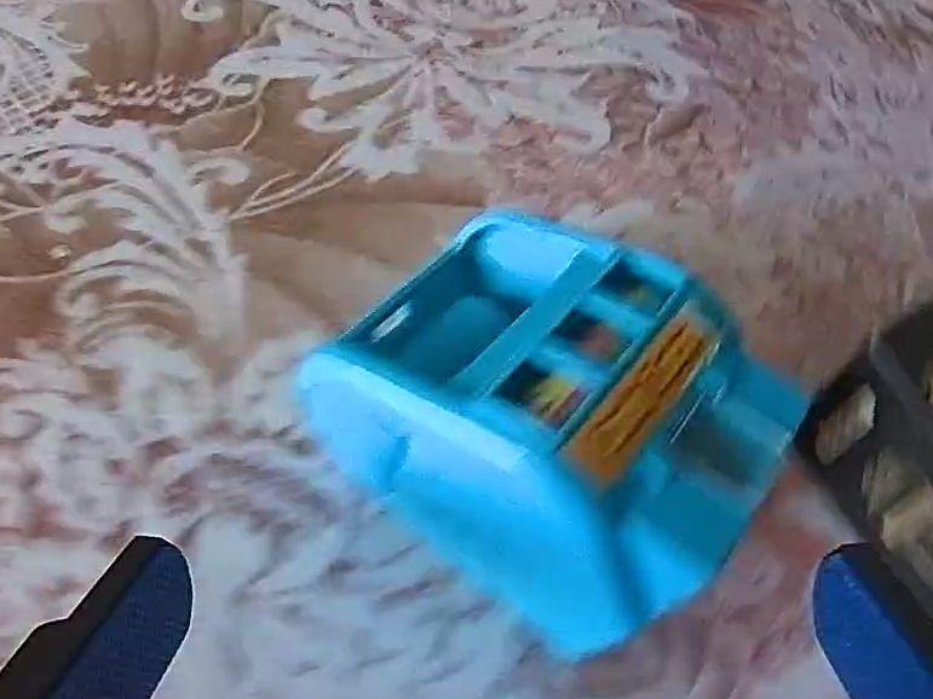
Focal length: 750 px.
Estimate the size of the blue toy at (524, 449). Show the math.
Physical span ≈ 6.5 cm
Edges: (439, 550), (680, 268)
Span in pixels = √((680 − 439)² + (550 − 268)²) = 371 px
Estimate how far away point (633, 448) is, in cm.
10.6
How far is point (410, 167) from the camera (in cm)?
19.2
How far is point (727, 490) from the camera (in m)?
0.107
